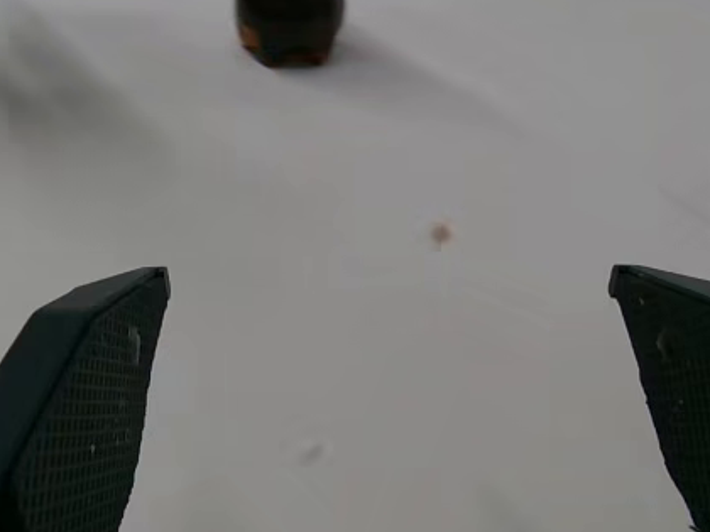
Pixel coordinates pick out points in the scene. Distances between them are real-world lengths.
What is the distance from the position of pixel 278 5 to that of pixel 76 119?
0.12m

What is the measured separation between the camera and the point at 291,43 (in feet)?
1.13

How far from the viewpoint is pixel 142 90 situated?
0.32 m

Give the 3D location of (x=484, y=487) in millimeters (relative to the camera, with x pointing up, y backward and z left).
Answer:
(-60, -187, -35)

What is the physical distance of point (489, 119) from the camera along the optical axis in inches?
13.68

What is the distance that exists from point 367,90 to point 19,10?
8.05 inches

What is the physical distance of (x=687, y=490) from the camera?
0.278ft

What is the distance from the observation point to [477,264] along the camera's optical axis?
0.849 ft

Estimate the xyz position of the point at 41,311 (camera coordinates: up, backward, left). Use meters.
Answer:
(-0.005, -0.076, 0.036)

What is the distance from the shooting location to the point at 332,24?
0.35 metres

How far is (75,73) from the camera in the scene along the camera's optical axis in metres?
0.32

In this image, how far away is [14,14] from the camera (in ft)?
1.18

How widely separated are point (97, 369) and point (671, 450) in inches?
2.83

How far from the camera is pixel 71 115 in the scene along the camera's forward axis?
29.5cm

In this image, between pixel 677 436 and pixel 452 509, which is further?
pixel 452 509

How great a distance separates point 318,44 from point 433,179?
11.1 centimetres

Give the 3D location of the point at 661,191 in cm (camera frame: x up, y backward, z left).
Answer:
(3.5, -32.0, -14.5)

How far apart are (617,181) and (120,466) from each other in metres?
0.29

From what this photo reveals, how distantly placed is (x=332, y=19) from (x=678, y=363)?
0.30m
